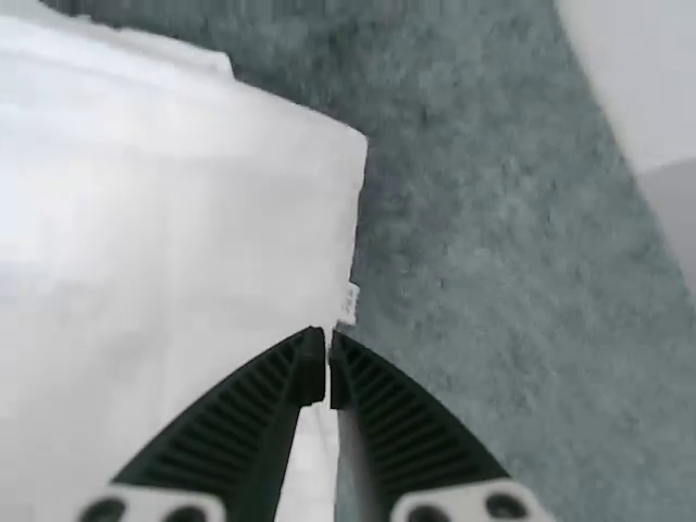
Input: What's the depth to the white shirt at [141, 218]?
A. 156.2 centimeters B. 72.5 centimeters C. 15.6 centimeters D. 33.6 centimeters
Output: C
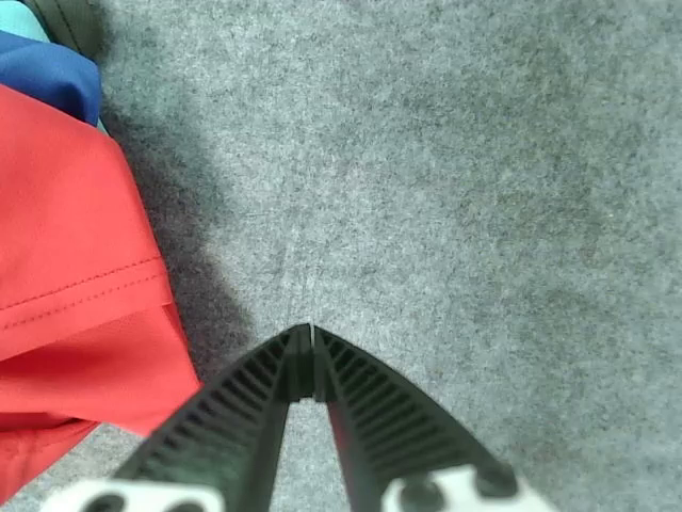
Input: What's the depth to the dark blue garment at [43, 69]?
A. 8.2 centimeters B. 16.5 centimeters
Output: B
